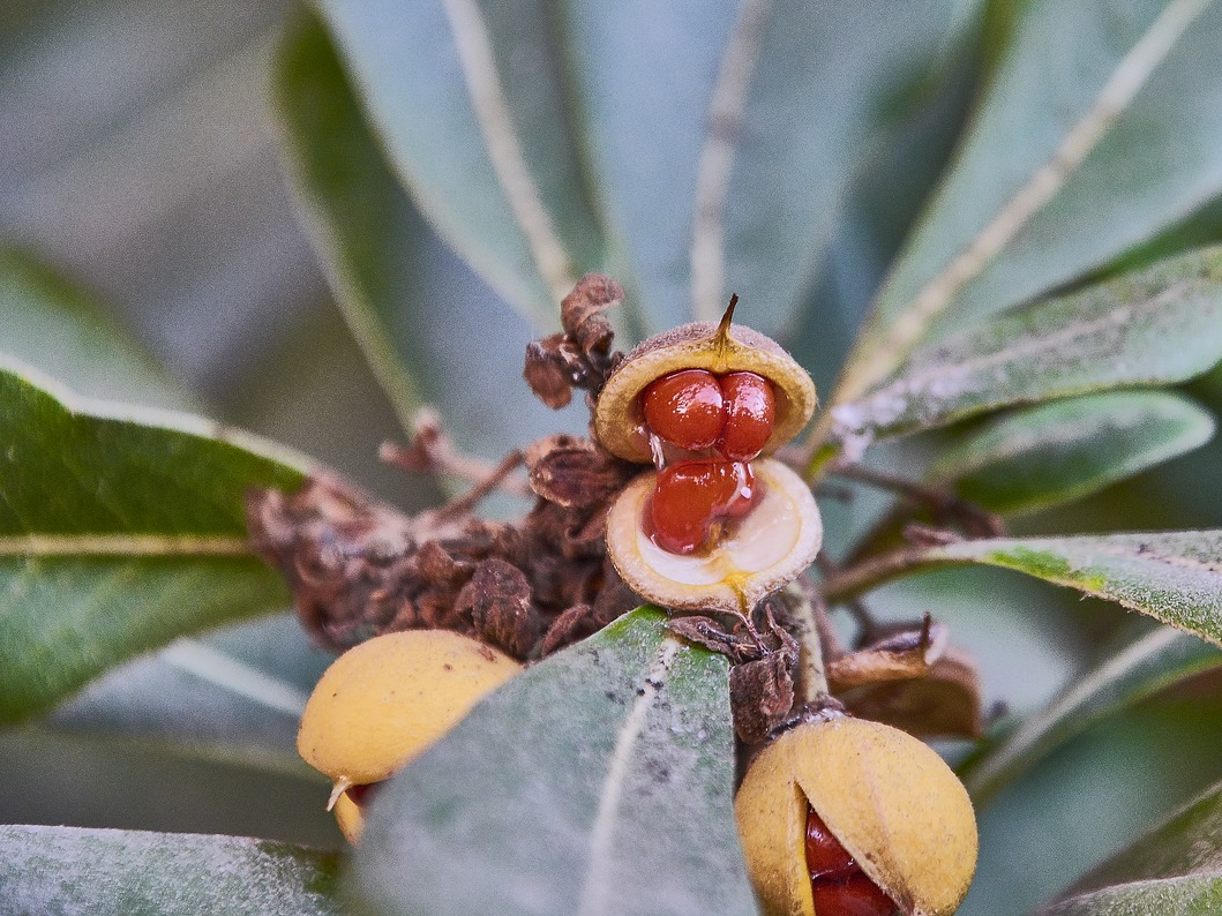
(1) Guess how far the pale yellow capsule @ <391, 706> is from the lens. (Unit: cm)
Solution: About 7.8 cm from the camera.
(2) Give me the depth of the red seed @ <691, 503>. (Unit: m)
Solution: Estimated at 0.083 m.
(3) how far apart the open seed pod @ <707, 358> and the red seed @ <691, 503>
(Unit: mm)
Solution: About 8 mm.
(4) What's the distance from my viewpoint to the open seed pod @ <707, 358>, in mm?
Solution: It's about 81 mm away.
